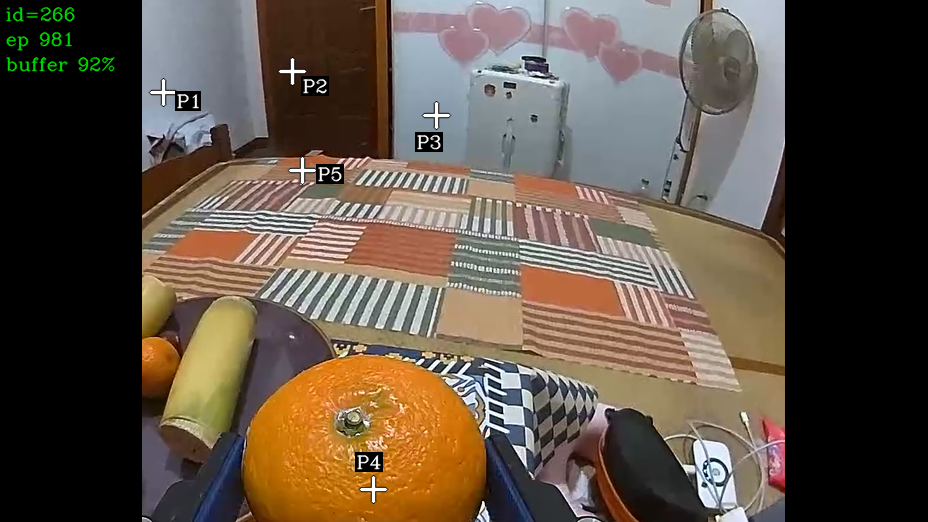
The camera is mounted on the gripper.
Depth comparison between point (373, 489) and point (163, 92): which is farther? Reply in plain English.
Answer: Point (163, 92) lies farther out.
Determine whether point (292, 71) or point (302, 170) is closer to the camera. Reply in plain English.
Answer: I'd say point (302, 170).
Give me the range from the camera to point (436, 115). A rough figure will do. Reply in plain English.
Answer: 2.0 meters or so.
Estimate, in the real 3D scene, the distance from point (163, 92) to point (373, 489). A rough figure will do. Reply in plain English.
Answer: About 2.2 meters.
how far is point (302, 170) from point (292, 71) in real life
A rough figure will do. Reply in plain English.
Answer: They're about 1.7 meters apart.
